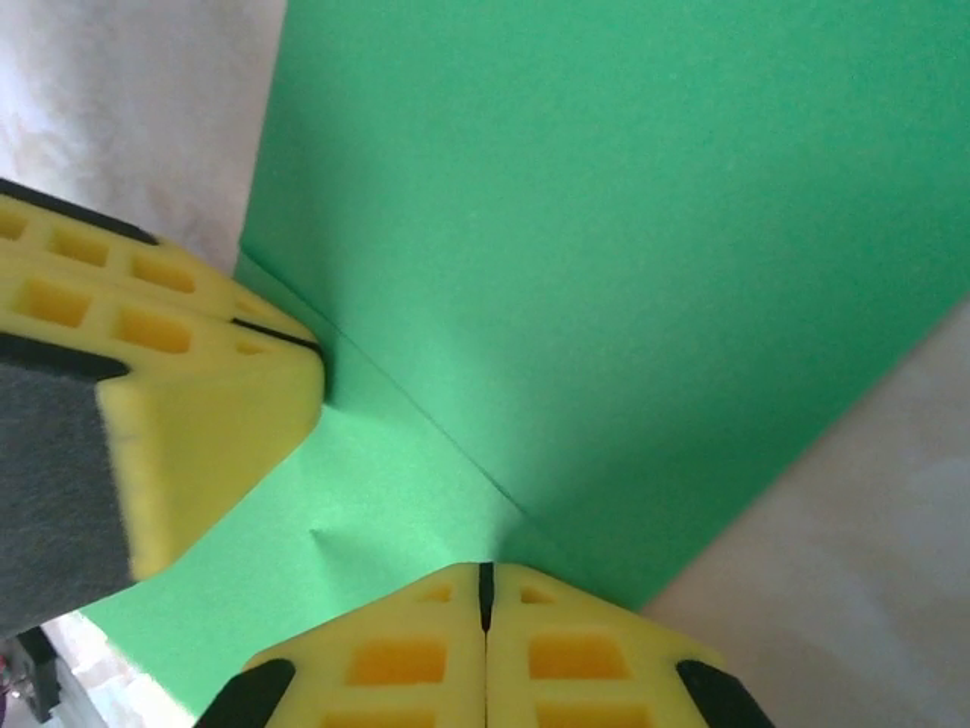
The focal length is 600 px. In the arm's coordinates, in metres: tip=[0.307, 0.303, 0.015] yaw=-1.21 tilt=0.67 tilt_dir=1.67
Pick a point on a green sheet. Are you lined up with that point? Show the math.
Green sheet: at (600, 249)
Spot straight below the gripper: (503, 583)
Error right in the image ≈ 0.015 m
Error up in the image ≈ 0.054 m
Image right, in the arm's axes = (cos(yaw), sin(yaw)) = (cos(-1.21), sin(-1.21)) = (0.353, -0.936)
Image up, in the arm's axes = (-sin(yaw), cos(yaw)) = (0.936, 0.353)
Move = error right · image right + error up · image up = 0.015 · (0.353, -0.936) + 0.054 · (0.936, 0.353) = (0.056, 0.005) m
Target = tip + move = (0.307, 0.303) + (0.056, 0.005) = (0.363, 0.308) m
Length of the move = √(0.056² + 0.005²) = 0.056 m
Lined up (within 0.02 m)? 0.056 ≥ 0.02, so no
